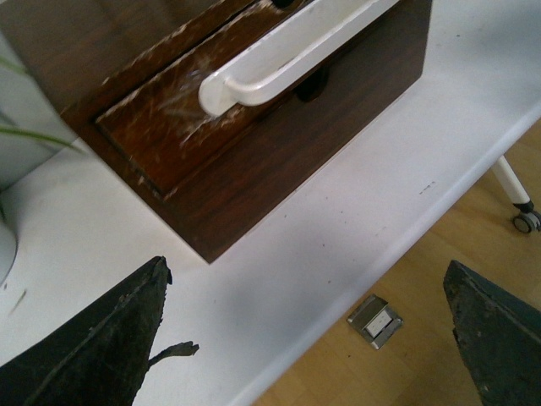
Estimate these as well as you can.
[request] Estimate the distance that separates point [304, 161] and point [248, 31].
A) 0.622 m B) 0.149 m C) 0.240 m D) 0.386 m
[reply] B
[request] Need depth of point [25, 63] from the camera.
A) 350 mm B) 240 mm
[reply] B
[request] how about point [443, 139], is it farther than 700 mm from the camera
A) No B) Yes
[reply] A
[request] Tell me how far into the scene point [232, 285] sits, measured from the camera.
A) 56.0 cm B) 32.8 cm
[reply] B
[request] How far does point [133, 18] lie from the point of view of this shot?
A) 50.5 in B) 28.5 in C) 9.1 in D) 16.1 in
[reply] C
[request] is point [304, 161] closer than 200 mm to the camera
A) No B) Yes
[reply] A
